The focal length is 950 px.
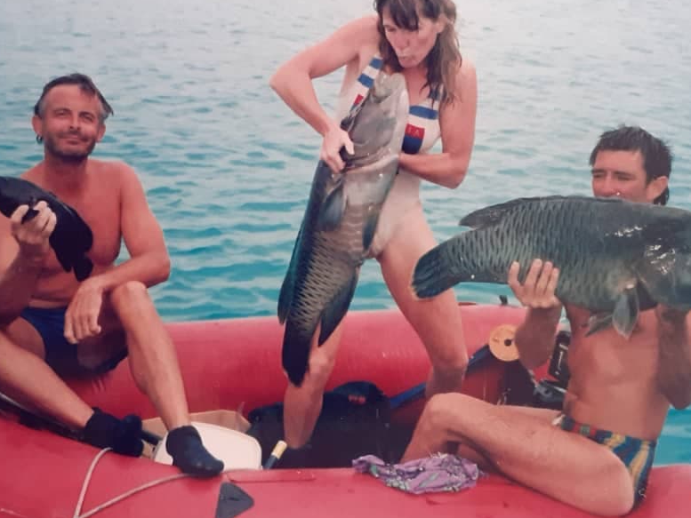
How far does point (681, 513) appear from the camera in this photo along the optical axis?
11.2 ft

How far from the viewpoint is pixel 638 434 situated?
10.9ft

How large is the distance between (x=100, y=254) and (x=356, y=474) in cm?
150

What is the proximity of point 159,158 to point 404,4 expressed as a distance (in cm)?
770

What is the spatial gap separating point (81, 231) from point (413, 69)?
139cm

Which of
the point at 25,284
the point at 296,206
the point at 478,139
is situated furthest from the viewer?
the point at 478,139

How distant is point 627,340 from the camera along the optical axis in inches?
129

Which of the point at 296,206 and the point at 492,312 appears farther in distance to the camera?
the point at 296,206

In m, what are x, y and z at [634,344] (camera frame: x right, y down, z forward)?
(1.00, 0.29, 3.27)

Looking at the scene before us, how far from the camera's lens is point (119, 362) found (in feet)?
13.8

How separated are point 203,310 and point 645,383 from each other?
4.29 m

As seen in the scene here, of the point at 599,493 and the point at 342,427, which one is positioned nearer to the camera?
the point at 599,493

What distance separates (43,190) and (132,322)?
26.4 inches

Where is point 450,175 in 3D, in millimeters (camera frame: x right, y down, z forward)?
(401, -319, 3623)

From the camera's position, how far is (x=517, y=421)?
3.38m

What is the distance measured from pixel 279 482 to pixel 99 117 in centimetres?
167

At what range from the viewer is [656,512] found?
11.2ft

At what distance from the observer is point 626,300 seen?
292cm

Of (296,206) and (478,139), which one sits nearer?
(296,206)

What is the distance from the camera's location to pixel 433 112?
3604mm

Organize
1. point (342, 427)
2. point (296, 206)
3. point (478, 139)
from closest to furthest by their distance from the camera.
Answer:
1. point (342, 427)
2. point (296, 206)
3. point (478, 139)

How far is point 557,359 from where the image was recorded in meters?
4.23

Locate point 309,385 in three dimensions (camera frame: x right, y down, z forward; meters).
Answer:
(-0.15, 0.51, 3.88)
